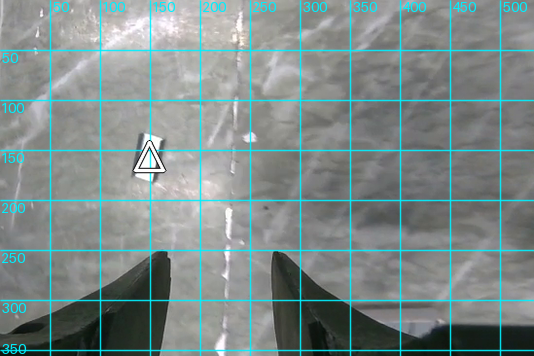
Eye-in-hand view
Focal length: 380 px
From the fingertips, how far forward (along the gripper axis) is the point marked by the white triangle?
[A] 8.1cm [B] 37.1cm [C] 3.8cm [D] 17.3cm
[A]
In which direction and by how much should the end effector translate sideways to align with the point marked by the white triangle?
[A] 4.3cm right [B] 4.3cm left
[B]
